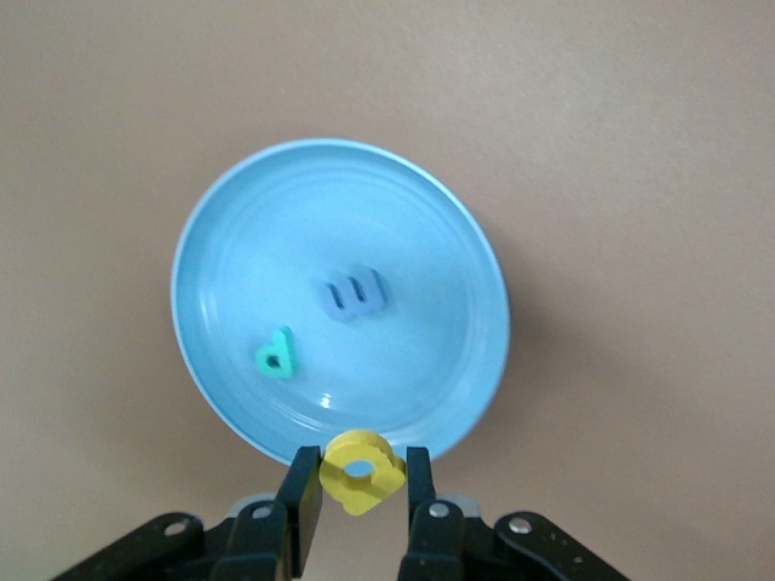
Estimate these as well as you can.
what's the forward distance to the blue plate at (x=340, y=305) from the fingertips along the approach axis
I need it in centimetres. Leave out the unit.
12.2
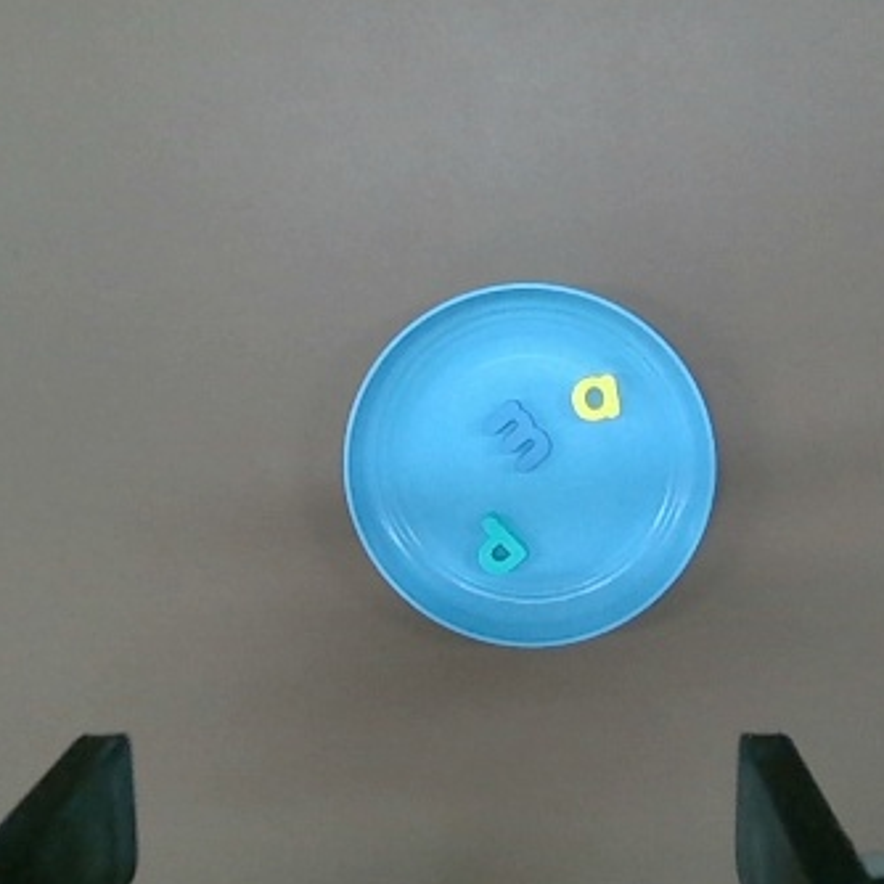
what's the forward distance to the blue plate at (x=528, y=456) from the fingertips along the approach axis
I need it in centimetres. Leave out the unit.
39.9
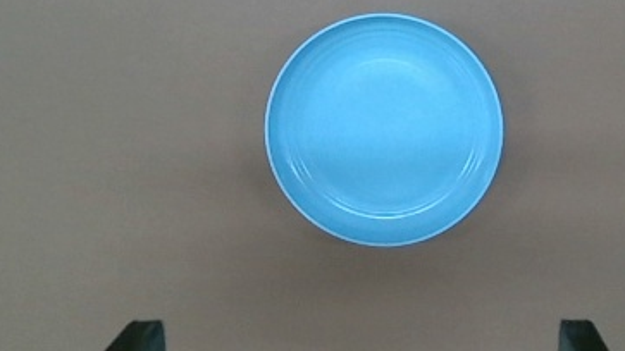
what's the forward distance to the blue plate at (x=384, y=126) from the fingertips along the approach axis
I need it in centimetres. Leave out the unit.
41.1
